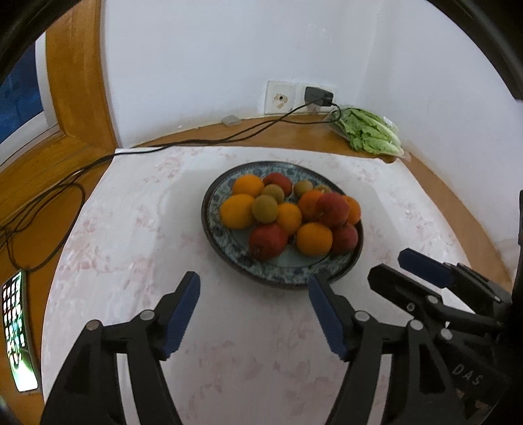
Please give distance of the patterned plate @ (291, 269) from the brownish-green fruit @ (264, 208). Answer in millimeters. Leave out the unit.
60
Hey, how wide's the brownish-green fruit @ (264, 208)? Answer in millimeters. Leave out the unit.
22
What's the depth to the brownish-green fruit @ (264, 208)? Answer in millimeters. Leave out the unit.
167
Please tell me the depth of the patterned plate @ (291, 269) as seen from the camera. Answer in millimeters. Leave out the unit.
175
